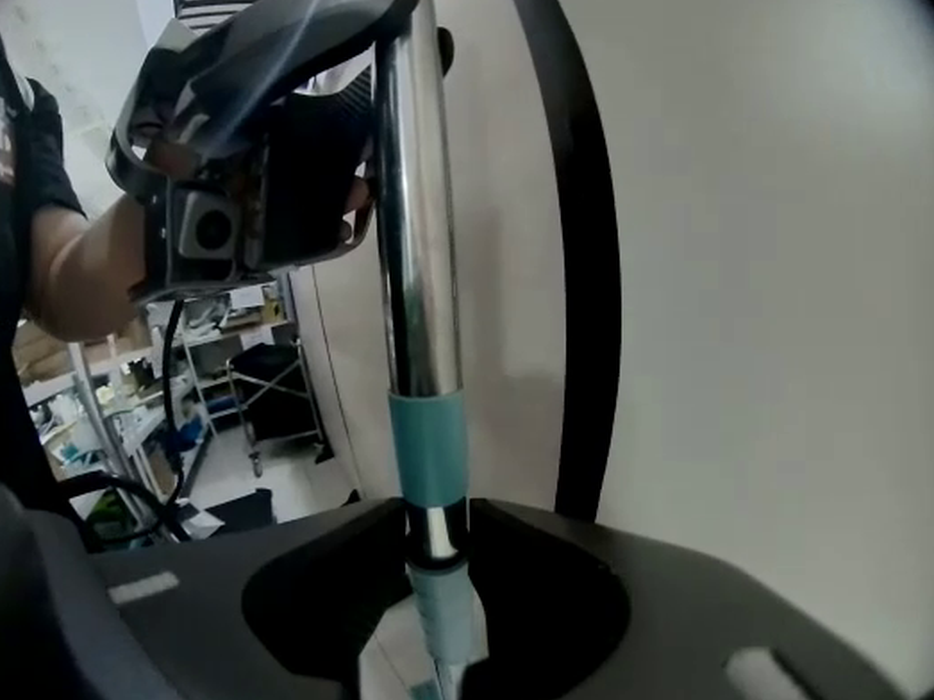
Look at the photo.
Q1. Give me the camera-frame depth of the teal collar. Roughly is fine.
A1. 85 mm

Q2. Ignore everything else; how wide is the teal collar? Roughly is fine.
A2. 24 mm

